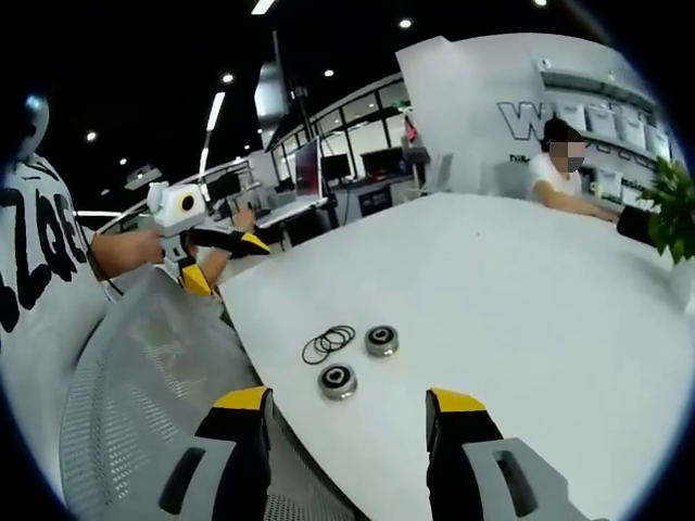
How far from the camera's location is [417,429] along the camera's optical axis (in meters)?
0.172

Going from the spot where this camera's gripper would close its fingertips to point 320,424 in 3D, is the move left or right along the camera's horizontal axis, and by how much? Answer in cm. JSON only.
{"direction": "left", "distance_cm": 3.3}

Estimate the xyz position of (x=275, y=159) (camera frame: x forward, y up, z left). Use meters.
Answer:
(3.951, 2.322, 1.468)

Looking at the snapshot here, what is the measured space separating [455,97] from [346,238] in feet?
6.651

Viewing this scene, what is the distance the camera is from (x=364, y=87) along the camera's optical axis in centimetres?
250.5

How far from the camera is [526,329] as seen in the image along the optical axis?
0.749 ft

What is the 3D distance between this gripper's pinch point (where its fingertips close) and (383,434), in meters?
0.103

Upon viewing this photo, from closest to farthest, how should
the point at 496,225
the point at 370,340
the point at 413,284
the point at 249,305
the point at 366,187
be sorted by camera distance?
the point at 370,340, the point at 413,284, the point at 249,305, the point at 496,225, the point at 366,187

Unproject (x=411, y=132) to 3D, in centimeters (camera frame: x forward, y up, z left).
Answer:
(210.0, 157.2, -67.1)

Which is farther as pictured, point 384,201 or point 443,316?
point 384,201

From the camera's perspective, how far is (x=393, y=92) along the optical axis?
2411mm

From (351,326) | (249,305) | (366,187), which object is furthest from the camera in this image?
(366,187)

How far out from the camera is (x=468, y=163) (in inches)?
67.61

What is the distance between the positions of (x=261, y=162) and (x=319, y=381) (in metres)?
4.594

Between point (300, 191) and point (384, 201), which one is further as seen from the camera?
point (384, 201)

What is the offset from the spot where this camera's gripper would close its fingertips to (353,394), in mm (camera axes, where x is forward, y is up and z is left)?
(99, -65, 0)

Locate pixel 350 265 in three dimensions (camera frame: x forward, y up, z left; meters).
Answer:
(0.508, 0.025, -0.001)

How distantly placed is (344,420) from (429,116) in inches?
99.59

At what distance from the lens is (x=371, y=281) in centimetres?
42.5

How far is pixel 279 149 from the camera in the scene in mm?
3973

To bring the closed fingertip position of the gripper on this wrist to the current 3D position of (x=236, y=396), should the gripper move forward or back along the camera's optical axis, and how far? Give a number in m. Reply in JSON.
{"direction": "back", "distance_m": 0.041}

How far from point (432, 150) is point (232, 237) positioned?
229.0 cm

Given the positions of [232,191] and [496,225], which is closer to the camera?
[496,225]

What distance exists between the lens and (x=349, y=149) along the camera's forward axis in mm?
3478

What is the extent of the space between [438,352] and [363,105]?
3792mm

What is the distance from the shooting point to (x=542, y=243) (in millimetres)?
392

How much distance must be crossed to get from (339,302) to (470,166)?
79.64 inches
